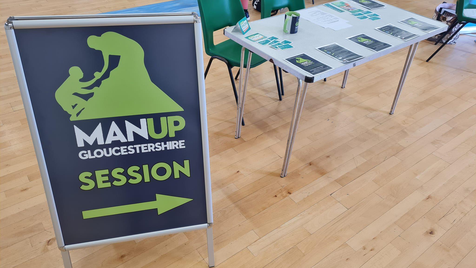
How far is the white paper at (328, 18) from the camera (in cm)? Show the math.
Opposite edges: (302, 10), (346, 27)
Real span ≈ 34.8 cm
Span in the image = √((346 − 302)² + (27 − 10)²) = 47 px
Focal length ≈ 350 px
Depth = focal length × real span / span in the image = 350 × 34.8 / 47 = 259.1 cm
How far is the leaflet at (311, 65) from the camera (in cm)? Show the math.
Opposite edges: (285, 59), (332, 68)
Real span ≈ 26.9 cm
Span in the image = √((332 − 285)² + (68 − 59)²) = 48 px
Depth = focal length × real span / span in the image = 350 × 26.9 / 48 = 196.1 cm
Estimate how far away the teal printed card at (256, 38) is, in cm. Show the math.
Opposite edges: (245, 37), (266, 37)
Real span ≈ 13.9 cm
Span in the image = 266 − 245 = 21 px
Depth = focal length × real span / span in the image = 350 × 13.9 / 21 = 231.7 cm
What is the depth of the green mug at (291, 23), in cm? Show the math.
Opposite edges: (293, 11), (289, 33)
Real span ≈ 14.8 cm
Span in the image = √((293 − 289)² + (33 − 11)²) = 22 px
Depth = focal length × real span / span in the image = 350 × 14.8 / 22 = 235.5 cm
